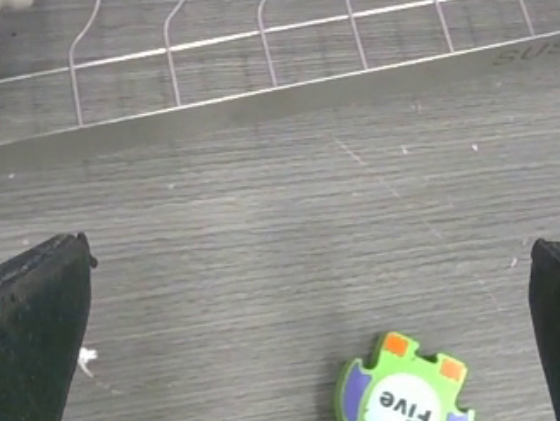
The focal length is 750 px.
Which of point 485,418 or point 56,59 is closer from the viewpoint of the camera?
point 485,418

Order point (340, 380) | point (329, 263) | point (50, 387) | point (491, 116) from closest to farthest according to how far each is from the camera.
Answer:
1. point (50, 387)
2. point (340, 380)
3. point (329, 263)
4. point (491, 116)

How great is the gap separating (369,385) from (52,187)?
15.7 centimetres

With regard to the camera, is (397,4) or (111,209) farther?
(397,4)

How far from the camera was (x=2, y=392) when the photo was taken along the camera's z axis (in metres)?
0.11

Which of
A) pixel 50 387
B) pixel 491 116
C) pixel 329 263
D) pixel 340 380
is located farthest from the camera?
pixel 491 116

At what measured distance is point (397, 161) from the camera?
1.123 ft

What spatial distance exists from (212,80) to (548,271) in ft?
0.77

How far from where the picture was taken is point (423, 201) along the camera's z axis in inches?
13.31

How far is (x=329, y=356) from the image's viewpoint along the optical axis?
1.038ft

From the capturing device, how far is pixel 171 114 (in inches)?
11.37

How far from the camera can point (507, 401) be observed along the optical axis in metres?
0.32

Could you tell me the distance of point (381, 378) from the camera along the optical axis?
29.7 cm

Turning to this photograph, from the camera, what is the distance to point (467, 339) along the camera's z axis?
324 mm

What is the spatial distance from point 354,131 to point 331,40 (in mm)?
48

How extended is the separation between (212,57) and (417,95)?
9.9cm

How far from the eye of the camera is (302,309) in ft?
1.05

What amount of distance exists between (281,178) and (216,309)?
0.212 feet

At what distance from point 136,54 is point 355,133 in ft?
0.35

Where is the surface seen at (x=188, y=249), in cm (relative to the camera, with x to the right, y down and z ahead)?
(-3.9, 1.6, 32.3)

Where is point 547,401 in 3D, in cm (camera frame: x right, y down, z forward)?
(11.6, 8.2, 32.0)

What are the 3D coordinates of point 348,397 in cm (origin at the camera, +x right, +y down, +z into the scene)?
(2.7, 7.3, 29.5)

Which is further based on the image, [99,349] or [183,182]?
[183,182]
